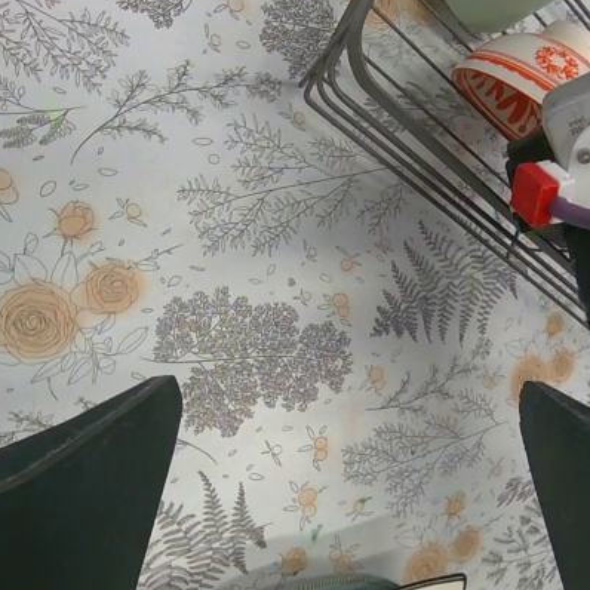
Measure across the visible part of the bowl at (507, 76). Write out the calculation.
Real size ≈ 7.7 cm
Edge pixels: (482, 112), (574, 24)
Size in the image = √((574 - 482)² + (112 - 24)²) = 127 px
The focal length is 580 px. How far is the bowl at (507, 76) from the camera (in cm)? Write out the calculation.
Depth = focal length × real size / size in the image = 580 × 7.7 / 127 = 35.2 cm
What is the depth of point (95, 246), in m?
0.308
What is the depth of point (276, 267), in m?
0.362
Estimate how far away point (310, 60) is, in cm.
36.2
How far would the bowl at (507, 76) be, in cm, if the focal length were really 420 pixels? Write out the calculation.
Depth = focal length × real size / size in the image = 420 × 7.7 / 127 = 25.5 cm
